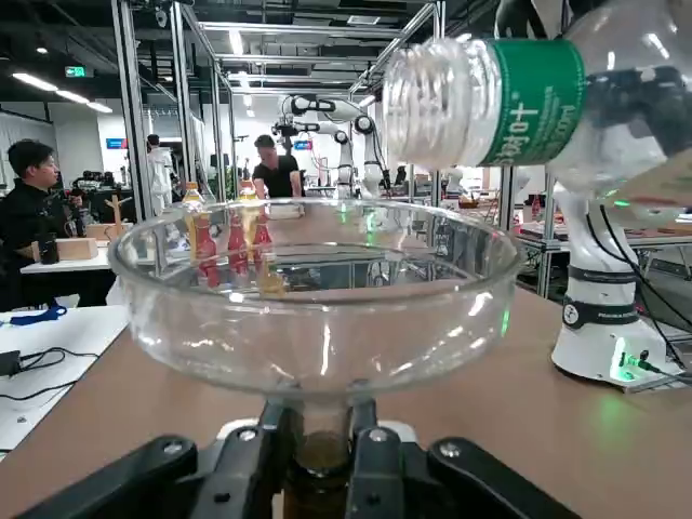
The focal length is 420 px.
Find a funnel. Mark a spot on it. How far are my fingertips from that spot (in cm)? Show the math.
Where the fingertips would meet: pixel (325, 401), depth ~ 15.6 cm
Funnel: pixel (316, 303), depth ~ 9.9 cm
Forward = object depth - fingertip depth = 9.9 - 15.6 = -5.7 cm
Right of the fingertips ~ 0.1 cm
Down from the fingertips ~ -4.2 cm
Straight-line distance = sqrt(forward**2 + right**2 + down**2) = sqrt((-5.7)**2 + 0.1**2 + (-4.2)**2) = 7.1 cm
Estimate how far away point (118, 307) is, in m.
1.265
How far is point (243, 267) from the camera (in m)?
0.202
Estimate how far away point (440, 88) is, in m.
0.189
